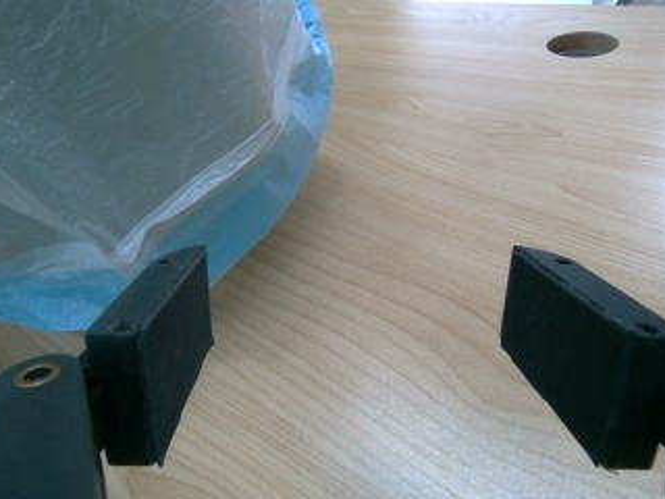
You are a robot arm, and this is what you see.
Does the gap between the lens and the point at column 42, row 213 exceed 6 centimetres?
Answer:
yep
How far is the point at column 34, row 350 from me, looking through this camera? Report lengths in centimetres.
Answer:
Its depth is about 22.2 centimetres.
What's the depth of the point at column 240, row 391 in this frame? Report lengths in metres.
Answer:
The depth is 0.188 metres.
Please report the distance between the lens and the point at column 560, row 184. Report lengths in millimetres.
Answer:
Looks like 248 millimetres.
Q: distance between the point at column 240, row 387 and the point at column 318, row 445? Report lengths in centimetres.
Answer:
They're about 4.3 centimetres apart.
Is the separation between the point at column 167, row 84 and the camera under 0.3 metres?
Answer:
yep
